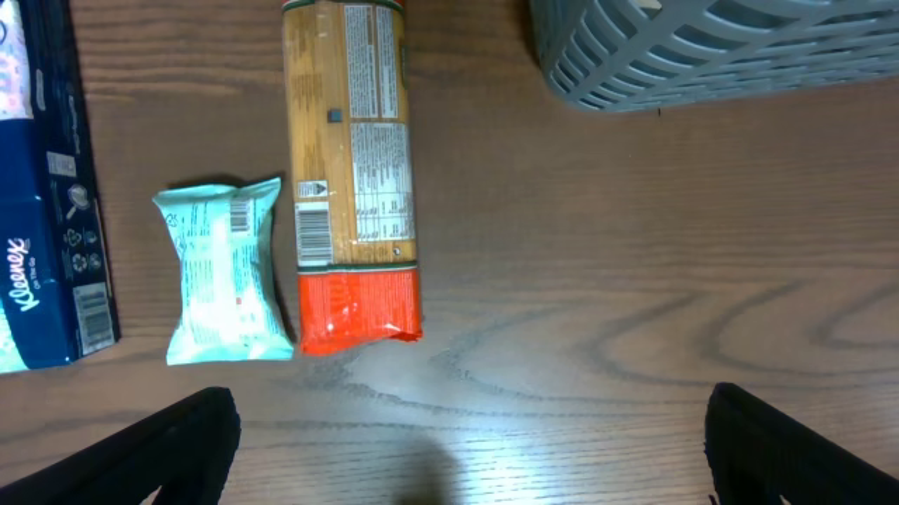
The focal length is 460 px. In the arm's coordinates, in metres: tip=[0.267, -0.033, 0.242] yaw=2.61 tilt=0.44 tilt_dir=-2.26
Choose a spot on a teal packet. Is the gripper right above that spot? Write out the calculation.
Teal packet: pixel (217, 215)
Spot straight below the gripper: (426, 289)
Offset right in the picture ~ -0.141 m
Offset up in the picture ~ 0.053 m
Picture right, in the arm's axes = (cos(yaw), sin(yaw)) = (cos(2.61), sin(2.61)) = (-0.862, 0.507)
Picture up, in the arm's axes = (-sin(yaw), cos(yaw)) = (-0.507, -0.862)
Move = offset right * picture right + offset up * picture up = -0.141 * (-0.862, 0.507) + 0.053 * (-0.507, -0.862) = (0.095, -0.117) m
New position = tip + move = (0.267, -0.033) + (0.095, -0.117) = (0.362, -0.150) m
Distance to move = sqrt(0.095**2 + (-0.117)**2) = 0.151 m
Lined up (within 0.02 m)? 0.151 >= 0.02, so no
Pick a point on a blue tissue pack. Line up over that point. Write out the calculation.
Blue tissue pack: pixel (61, 324)
Spot straight below the gripper: (426, 289)
Offset right in the picture ~ -0.230 m
Offset up in the picture ~ -0.018 m
Picture right, in the arm's axes = (cos(yaw), sin(yaw)) = (cos(2.61), sin(2.61)) = (-0.862, 0.507)
Picture up, in the arm's axes = (-sin(yaw), cos(yaw)) = (-0.507, -0.862)
Move = offset right * picture right + offset up * picture up = -0.230 * (-0.862, 0.507) + (-0.018) * (-0.507, -0.862) = (0.207, -0.101) m
New position = tip + move = (0.267, -0.033) + (0.207, -0.101) = (0.474, -0.134) m
Distance to move = sqrt(0.207**2 + (-0.101)**2) = 0.230 m
Lined up before moving (within 0.02 m)? 0.230 >= 0.02, so no
